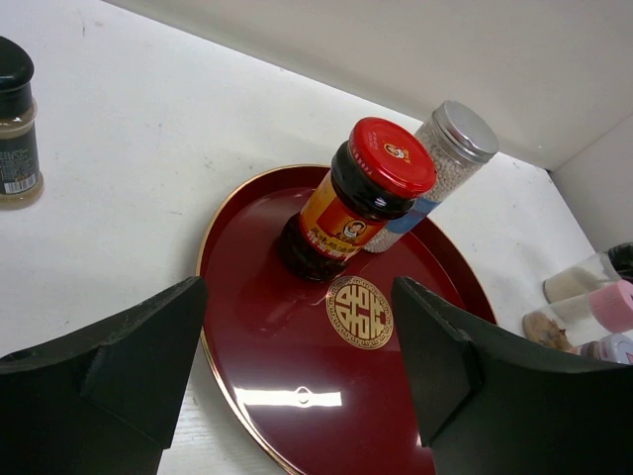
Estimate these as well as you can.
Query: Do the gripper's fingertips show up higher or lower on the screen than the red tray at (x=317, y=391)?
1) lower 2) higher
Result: 2
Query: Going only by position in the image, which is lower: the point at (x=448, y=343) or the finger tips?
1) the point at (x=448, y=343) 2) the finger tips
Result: 1
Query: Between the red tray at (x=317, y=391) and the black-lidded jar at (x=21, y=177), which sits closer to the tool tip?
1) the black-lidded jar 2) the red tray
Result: 2
